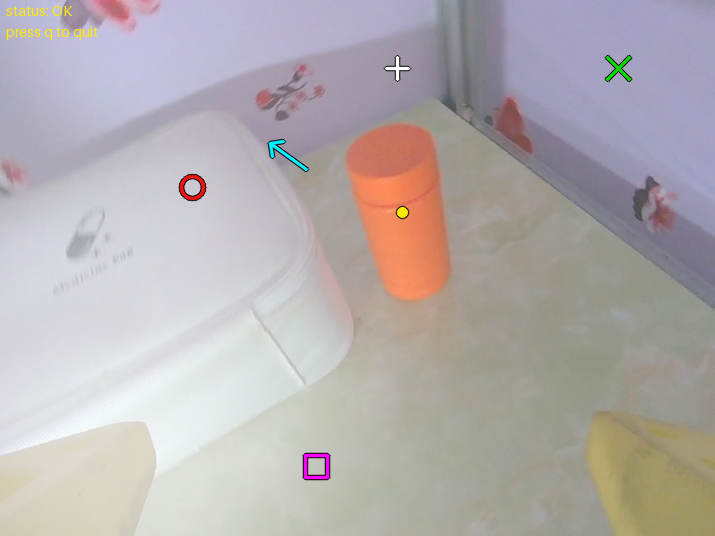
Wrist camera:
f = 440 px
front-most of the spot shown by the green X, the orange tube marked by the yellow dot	orange tube marked by the yellow dot
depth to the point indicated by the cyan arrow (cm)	45.4
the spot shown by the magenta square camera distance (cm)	24.8
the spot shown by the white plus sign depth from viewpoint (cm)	45.9
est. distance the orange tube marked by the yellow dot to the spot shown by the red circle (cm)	14.7
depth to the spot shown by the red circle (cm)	29.3
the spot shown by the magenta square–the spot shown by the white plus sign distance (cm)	39.3
